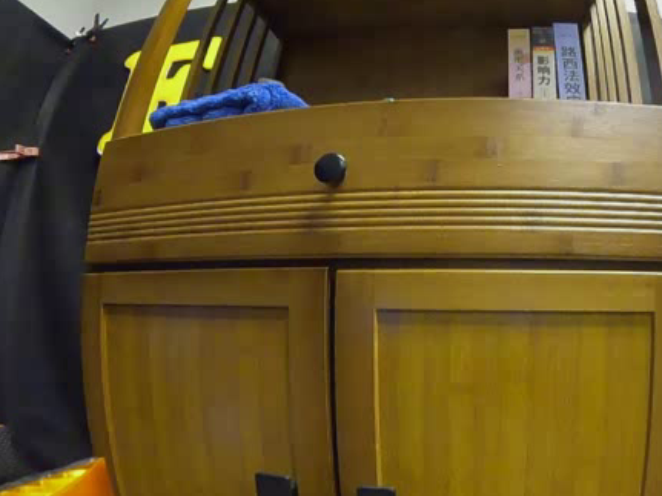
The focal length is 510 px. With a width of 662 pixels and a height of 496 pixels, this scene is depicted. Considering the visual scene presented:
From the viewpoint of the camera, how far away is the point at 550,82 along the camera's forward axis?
58.9cm

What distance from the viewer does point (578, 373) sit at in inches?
12.29

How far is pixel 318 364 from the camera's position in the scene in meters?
0.38

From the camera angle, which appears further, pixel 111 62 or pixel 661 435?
pixel 111 62

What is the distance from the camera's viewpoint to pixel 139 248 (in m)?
0.45

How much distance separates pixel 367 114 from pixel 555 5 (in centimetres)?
53.6

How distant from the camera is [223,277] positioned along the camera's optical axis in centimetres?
41.7

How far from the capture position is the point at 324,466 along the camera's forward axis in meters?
0.36

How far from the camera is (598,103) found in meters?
0.35

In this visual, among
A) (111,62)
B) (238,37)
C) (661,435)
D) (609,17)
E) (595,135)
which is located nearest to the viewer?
(661,435)

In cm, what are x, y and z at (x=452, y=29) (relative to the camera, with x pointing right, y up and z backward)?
(18.7, 45.8, -80.6)

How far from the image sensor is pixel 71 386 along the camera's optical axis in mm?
840

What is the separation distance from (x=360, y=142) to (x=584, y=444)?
328 millimetres

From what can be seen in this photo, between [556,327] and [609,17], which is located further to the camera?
[609,17]

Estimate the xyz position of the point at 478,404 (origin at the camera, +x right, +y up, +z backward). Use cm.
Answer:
(10.5, -13.2, -33.4)

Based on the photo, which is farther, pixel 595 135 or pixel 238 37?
pixel 238 37

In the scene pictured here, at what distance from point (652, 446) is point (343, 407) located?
0.800 ft

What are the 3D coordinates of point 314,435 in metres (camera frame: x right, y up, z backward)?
(-0.021, -0.168, -0.372)

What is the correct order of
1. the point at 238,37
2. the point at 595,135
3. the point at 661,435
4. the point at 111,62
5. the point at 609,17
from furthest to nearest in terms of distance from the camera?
1. the point at 111,62
2. the point at 238,37
3. the point at 609,17
4. the point at 595,135
5. the point at 661,435

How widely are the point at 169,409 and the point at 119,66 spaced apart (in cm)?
97.1

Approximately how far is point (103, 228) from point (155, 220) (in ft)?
0.23

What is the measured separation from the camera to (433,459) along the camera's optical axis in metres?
0.34

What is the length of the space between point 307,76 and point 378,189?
57.4 centimetres
